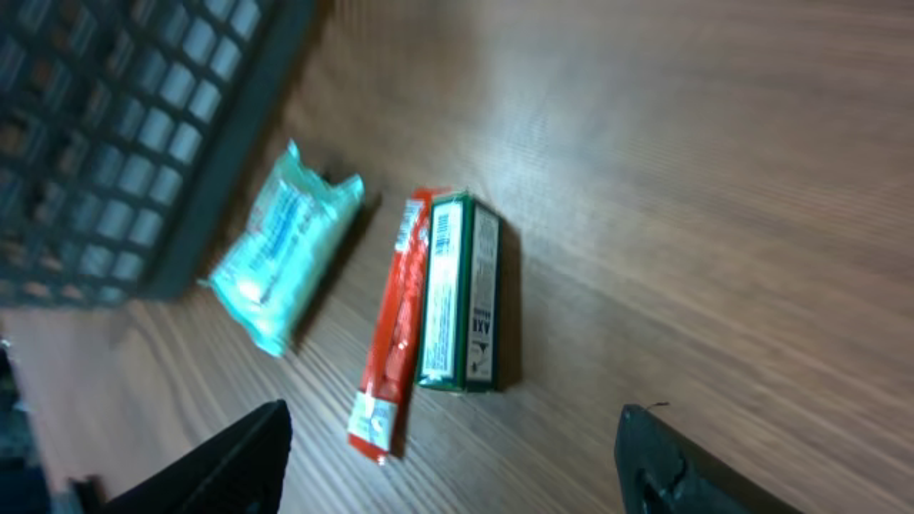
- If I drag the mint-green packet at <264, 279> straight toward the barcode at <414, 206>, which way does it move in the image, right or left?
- right
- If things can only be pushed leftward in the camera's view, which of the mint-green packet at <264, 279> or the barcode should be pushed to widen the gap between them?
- the mint-green packet
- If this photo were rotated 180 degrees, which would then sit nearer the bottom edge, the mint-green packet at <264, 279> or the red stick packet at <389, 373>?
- the mint-green packet
